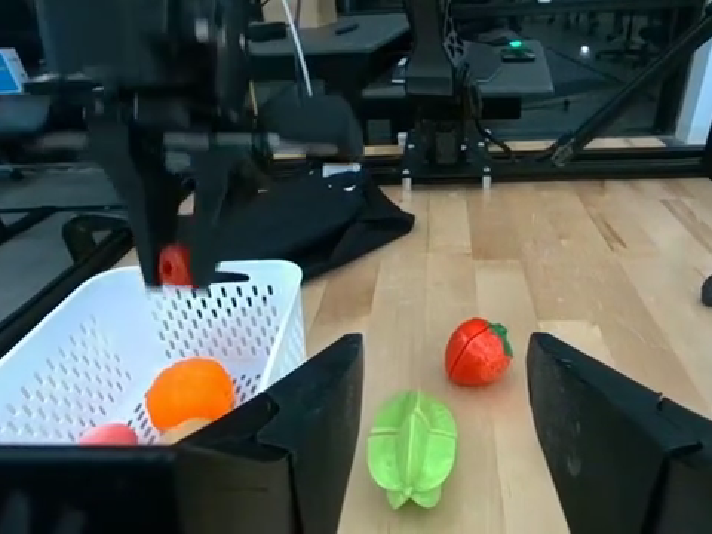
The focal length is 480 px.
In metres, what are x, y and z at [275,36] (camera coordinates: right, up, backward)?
(-0.164, 0.477, -1.015)

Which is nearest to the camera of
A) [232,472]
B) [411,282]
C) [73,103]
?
[232,472]

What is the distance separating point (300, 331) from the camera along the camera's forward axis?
324 mm

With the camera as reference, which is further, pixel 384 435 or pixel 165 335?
pixel 165 335

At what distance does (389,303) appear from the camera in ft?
1.404

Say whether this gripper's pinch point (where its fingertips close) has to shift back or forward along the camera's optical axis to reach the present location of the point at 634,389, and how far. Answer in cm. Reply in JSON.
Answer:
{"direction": "back", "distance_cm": 3.6}

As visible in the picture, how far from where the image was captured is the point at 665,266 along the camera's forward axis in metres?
0.433

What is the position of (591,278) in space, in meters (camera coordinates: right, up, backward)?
(0.221, -0.010, -0.429)

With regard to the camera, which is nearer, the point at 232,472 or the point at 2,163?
the point at 232,472

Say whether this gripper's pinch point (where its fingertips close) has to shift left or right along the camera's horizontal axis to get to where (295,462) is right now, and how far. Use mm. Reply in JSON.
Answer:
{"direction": "left", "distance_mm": 29}

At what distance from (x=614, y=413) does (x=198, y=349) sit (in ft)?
1.143

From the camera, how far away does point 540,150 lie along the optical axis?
659 mm

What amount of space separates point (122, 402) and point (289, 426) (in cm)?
33.3

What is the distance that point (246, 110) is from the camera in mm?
259

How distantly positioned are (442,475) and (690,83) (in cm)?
363.2

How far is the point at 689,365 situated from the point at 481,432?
0.167 meters

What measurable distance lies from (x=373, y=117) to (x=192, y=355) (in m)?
0.702

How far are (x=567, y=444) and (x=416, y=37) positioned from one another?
557 mm

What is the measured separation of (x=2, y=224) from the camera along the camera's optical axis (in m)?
2.698

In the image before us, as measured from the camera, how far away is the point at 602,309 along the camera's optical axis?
0.388 metres

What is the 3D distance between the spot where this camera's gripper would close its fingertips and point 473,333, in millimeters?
221

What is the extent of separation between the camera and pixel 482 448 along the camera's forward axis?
0.939 feet

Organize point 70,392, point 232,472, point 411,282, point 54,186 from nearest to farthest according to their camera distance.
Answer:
1. point 232,472
2. point 70,392
3. point 411,282
4. point 54,186

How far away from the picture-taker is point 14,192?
10.927ft

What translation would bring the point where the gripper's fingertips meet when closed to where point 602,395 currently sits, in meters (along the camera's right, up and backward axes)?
(0.017, 0.000, 0.038)

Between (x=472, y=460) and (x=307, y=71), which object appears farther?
(x=307, y=71)

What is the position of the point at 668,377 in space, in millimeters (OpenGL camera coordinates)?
(220, -78, -315)
